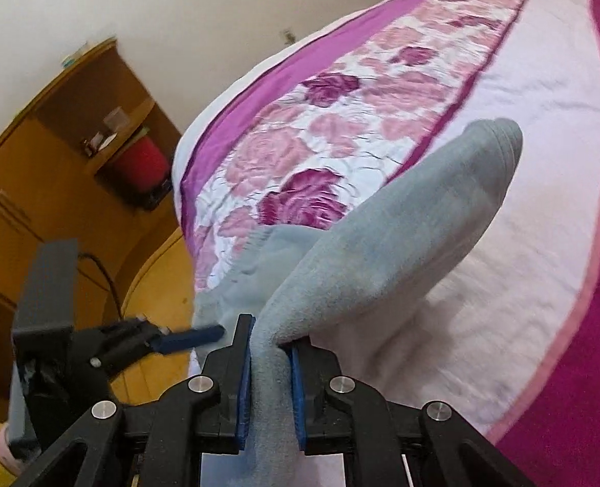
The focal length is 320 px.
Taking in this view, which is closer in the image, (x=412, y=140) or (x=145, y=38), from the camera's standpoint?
(x=412, y=140)

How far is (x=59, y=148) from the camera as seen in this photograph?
2.738 ft

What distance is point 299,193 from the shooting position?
35.1cm

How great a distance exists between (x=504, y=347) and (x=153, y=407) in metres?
0.222

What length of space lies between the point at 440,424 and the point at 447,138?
32.3cm

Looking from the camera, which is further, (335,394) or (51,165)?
(51,165)

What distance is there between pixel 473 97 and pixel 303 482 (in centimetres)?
44.7

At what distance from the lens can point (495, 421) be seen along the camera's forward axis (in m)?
0.159

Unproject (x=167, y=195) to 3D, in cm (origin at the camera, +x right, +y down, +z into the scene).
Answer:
(-57.1, -20.8, 126.4)

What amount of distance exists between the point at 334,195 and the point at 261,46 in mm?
1592

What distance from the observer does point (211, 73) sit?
1.393 metres

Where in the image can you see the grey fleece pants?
(402, 226)

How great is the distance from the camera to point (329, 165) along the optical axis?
1.167 ft

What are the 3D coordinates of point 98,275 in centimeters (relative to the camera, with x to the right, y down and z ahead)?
(-73.8, 12.0, 98.5)

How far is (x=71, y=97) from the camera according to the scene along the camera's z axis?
0.859 metres

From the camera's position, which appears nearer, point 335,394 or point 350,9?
point 335,394

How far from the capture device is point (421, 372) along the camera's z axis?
20.6cm

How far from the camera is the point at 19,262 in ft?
2.189
